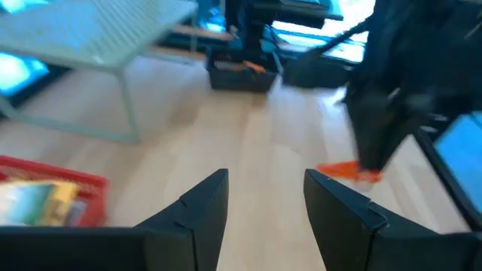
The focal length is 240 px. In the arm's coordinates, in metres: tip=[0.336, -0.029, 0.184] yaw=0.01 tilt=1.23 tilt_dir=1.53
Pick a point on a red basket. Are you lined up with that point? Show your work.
Red basket: pixel (16, 168)
Where the gripper would land if it went straight down: below the picture
Gap right in the picture ≈ -0.242 m
Gap up in the picture ≈ 0.109 m
Picture right, in the arm's axes = (cos(yaw), sin(yaw)) = (cos(0.01), sin(0.01)) = (1.000, 0.010)
Picture up, in the arm's axes = (-sin(yaw), cos(yaw)) = (-0.010, 1.000)
Move = gap right * picture right + gap up * picture up = -0.242 * (1.000, 0.010) + 0.109 * (-0.010, 1.000) = (-0.243, 0.107) m
New position = tip + move = (0.336, -0.029) + (-0.243, 0.107) = (0.093, 0.078) m
Length of the move = sqrt((-0.243)^2 + 0.107^2) = 0.266 m
Lined up (within 0.02 m)? 0.266 >= 0.02, so no
